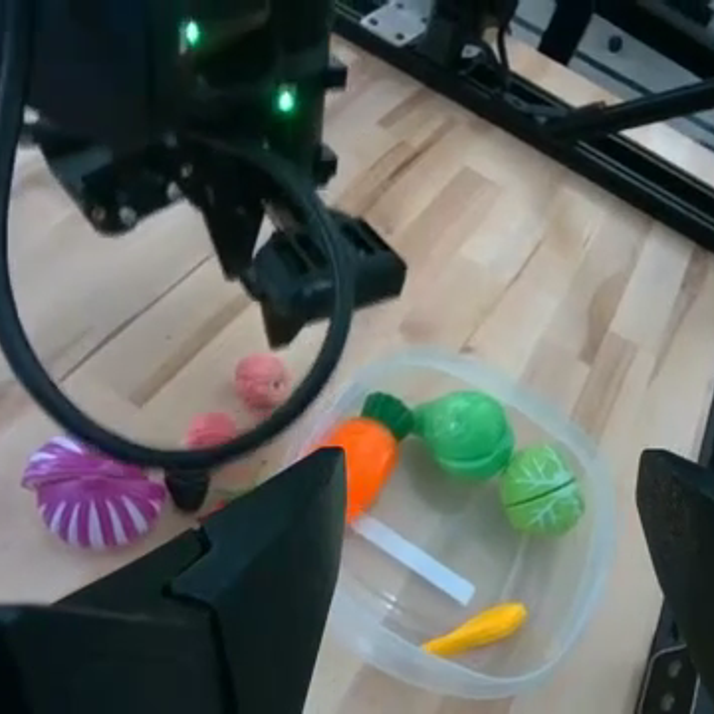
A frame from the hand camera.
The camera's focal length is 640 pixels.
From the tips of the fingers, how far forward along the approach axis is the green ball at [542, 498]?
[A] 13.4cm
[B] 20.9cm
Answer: [B]
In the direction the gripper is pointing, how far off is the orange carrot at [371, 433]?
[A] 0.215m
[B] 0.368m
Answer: [A]
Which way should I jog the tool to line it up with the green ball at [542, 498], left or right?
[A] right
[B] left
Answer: [A]
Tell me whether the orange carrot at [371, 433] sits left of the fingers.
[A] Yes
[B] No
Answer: [A]
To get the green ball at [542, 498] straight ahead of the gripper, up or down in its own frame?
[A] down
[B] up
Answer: [A]
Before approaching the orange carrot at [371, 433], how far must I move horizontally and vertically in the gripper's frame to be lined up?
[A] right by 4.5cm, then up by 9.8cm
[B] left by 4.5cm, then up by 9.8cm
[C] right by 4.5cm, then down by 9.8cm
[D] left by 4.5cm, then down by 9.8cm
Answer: [D]
